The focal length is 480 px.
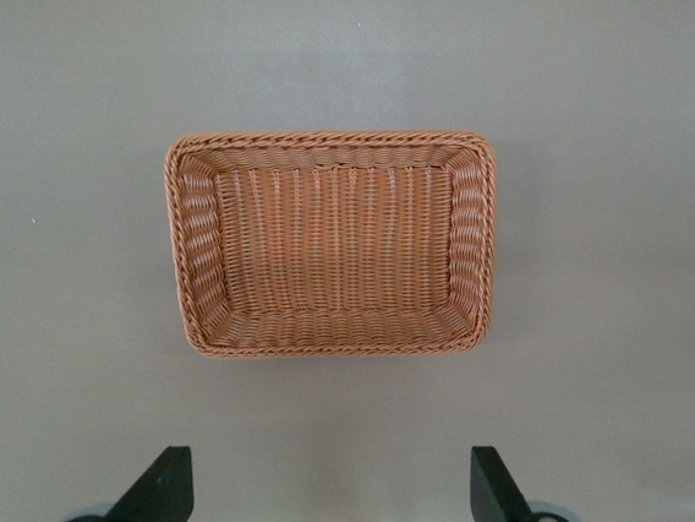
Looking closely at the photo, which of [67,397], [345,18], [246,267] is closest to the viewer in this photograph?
[345,18]

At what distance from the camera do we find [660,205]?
0.560 meters

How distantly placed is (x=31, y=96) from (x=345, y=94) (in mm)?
344

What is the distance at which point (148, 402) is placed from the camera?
24.13 inches

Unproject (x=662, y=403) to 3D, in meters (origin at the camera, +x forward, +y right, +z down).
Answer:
(0.618, 0.427, 0.193)

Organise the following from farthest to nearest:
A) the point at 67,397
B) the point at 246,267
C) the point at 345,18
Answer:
the point at 67,397 → the point at 246,267 → the point at 345,18

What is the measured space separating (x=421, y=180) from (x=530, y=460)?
1.350ft

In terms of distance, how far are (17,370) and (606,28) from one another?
81.0 centimetres

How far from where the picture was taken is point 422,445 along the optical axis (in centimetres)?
62.7

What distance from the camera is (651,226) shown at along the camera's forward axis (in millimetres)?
566

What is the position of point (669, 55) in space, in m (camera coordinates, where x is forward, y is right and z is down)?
(0.524, 0.362, -0.230)

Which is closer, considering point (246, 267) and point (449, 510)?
point (246, 267)

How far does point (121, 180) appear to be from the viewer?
1.812 ft

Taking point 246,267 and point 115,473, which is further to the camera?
point 115,473

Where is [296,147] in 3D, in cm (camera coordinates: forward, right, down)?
(49.2, -5.2, -11.5)

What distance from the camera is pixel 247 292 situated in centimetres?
58.1

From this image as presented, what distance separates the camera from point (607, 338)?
0.597 m

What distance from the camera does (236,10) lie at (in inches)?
20.28

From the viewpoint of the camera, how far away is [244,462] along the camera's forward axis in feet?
2.072

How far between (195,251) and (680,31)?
1.937 feet

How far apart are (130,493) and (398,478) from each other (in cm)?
58.4

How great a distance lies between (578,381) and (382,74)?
0.459 metres

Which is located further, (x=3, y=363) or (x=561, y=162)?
(x=3, y=363)
